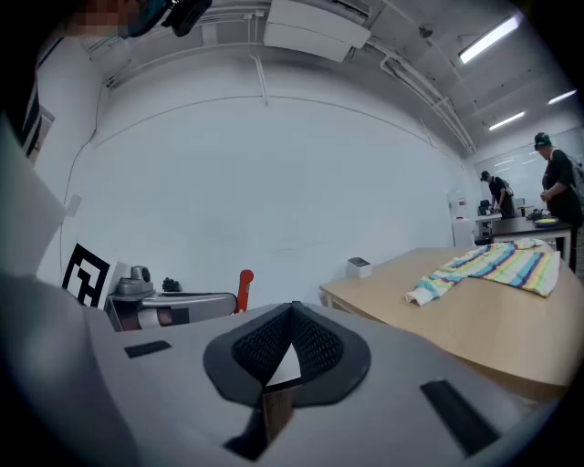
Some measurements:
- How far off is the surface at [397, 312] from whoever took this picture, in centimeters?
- 31.1 centimeters
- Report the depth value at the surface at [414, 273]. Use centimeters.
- 51.8 centimeters
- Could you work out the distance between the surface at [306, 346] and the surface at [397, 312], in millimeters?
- 407 millimeters
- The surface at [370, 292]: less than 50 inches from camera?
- yes
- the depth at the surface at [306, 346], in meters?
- 0.077 meters
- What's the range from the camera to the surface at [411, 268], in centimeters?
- 58.4 centimeters
